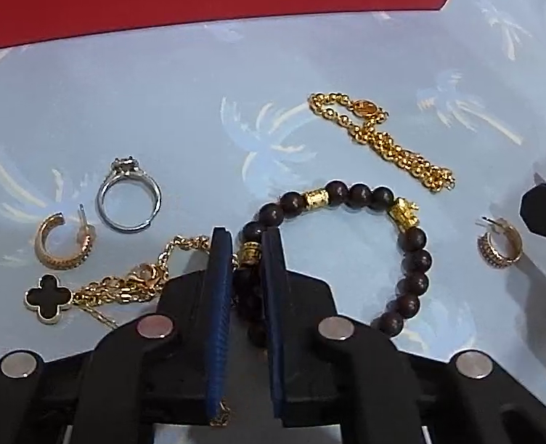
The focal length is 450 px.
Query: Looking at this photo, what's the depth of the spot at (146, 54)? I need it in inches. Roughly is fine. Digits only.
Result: 7
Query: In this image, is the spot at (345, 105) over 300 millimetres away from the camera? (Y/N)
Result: N.
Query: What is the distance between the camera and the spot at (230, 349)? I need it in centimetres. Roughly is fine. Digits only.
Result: 12
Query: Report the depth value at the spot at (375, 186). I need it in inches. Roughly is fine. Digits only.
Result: 6
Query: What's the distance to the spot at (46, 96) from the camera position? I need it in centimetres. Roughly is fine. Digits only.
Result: 15
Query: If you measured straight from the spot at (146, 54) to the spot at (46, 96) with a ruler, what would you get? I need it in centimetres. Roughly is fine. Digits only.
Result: 5
